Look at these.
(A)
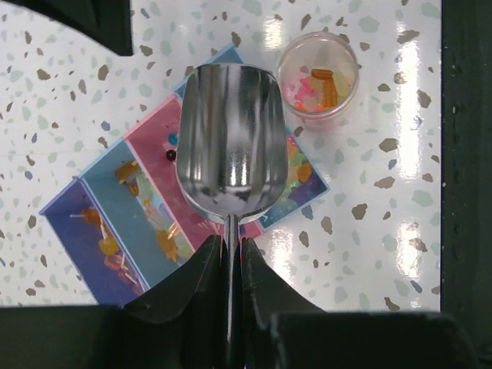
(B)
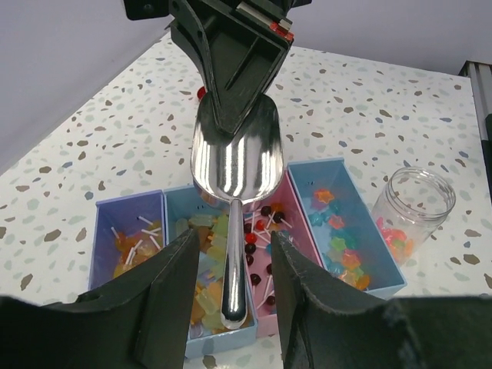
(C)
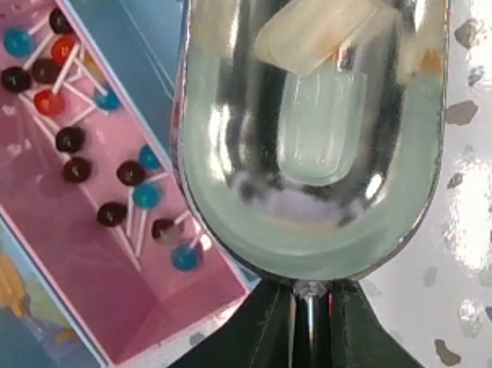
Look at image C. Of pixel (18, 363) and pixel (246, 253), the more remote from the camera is pixel (18, 363).
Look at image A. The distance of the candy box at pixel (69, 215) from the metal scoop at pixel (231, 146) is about 34.2 cm.
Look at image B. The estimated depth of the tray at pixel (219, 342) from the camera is 28.2 cm.
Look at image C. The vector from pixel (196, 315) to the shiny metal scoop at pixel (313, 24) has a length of 19.8 cm.
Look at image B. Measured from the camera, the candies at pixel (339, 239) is 37.9 cm away.
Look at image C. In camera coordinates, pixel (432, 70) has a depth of 13.0 cm.
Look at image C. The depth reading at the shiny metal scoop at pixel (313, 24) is 12.1 cm.
